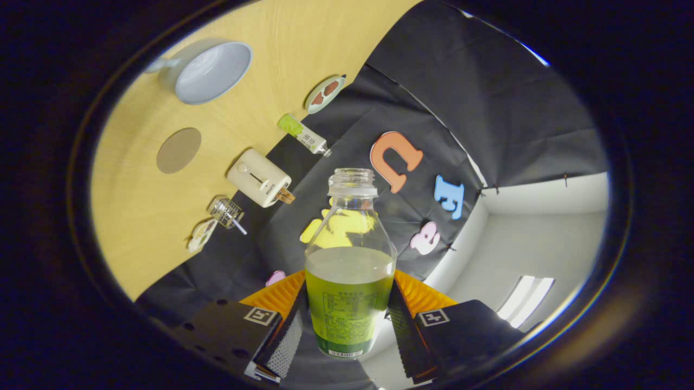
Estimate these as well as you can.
Of the spot at (480, 267) and the spot at (489, 219), the more remote from the camera is the spot at (489, 219).
Of the spot at (245, 190) and the spot at (458, 141), the shallower in depth is the spot at (245, 190).
The camera sees the spot at (258, 212) at a depth of 712 mm.
Of the pair the spot at (397, 168) and the spot at (370, 262), the one farther out is the spot at (397, 168).
The spot at (370, 262) and the spot at (258, 212) sit about 755 mm from each other.
A string stretched from the spot at (480, 267) to the spot at (397, 168) would measure 1382 mm.
